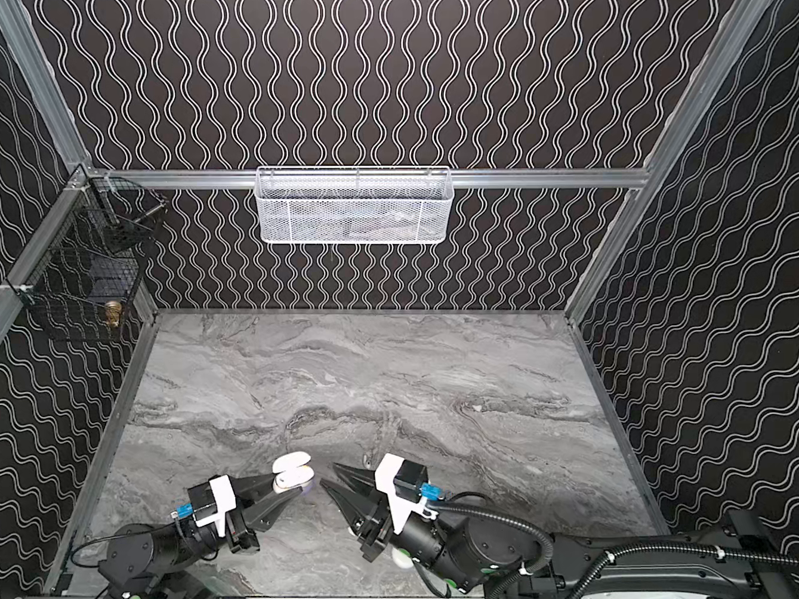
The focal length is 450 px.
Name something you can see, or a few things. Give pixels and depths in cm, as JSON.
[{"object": "black wire basket", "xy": [96, 247], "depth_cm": 101.8}, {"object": "small brass object", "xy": [113, 308], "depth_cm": 83.4}]
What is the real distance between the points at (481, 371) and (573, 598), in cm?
68.7
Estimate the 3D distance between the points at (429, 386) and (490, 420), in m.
0.16
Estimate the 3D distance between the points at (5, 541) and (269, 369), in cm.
60.1
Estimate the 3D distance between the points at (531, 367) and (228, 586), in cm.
84.5
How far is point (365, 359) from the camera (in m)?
1.13
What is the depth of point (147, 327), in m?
1.27
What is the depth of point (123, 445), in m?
0.98
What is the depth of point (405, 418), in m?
1.02
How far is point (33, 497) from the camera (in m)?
0.81
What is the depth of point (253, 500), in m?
0.60
